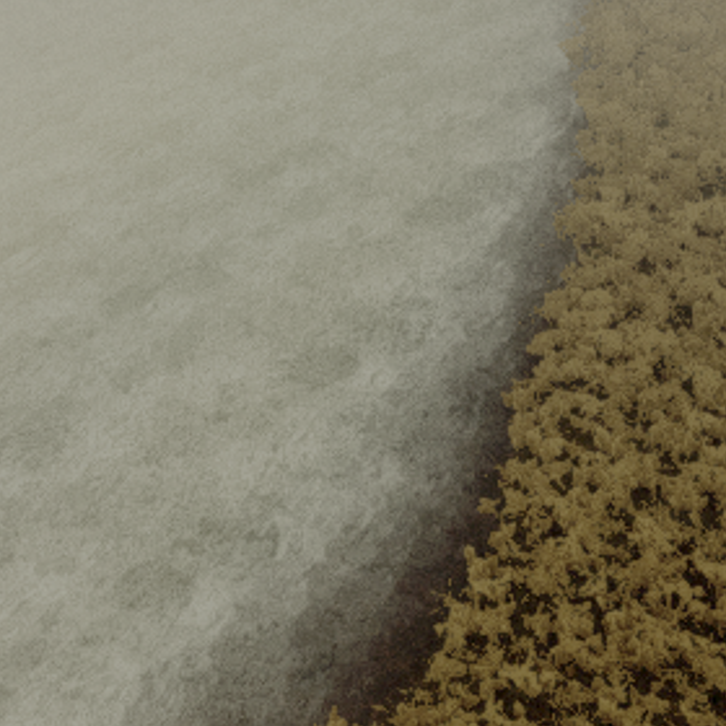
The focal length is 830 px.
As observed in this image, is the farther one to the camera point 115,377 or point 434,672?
point 115,377

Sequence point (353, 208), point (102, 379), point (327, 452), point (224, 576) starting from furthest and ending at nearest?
point (353, 208), point (102, 379), point (327, 452), point (224, 576)

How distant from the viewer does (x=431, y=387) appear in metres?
15.3

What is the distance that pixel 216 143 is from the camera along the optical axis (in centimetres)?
2316

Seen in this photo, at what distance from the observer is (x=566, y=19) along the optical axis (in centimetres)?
2407

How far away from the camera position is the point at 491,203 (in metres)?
18.8

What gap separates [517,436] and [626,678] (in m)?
3.59

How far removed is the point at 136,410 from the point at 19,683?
5.23 m

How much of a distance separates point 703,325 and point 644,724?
6.61 m

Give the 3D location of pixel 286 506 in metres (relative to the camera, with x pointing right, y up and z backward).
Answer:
(-1.35, -2.27, -14.14)

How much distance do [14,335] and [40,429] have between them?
132 inches

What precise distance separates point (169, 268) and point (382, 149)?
21.2 ft

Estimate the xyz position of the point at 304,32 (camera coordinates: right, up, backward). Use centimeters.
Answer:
(-204, 1157, -2758)

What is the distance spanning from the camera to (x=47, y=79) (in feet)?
95.3

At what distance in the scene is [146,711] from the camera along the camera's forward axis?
12115 millimetres

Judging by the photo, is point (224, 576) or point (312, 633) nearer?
point (312, 633)

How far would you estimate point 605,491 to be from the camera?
523 inches

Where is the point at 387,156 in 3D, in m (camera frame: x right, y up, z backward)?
(0.56, 5.35, -21.06)

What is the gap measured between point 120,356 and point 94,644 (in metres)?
6.27

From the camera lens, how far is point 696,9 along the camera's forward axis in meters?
22.9

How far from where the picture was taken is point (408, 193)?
19.8 metres

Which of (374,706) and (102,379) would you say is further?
(102,379)

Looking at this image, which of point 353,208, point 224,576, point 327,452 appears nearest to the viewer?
point 224,576
